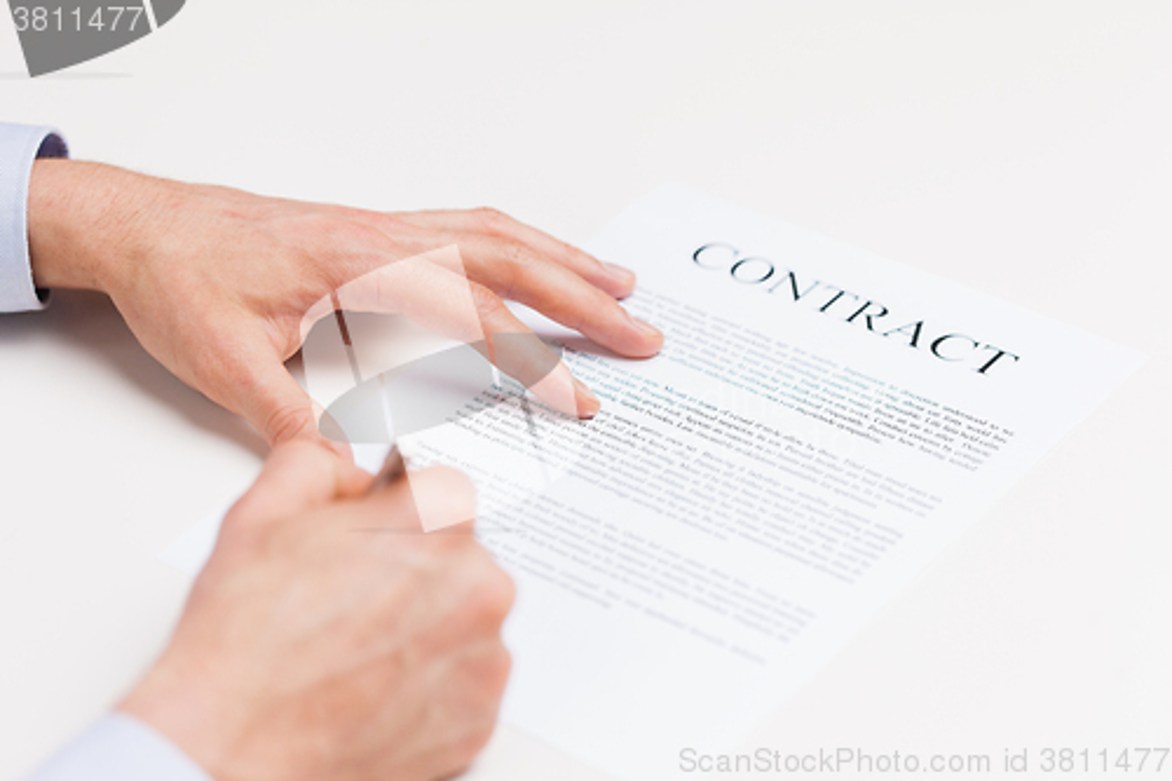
End to end, the contract document spans about 30.0 centimetres.
Seen from the camera, the contract document lies at a depth of 64.5 centimetres.
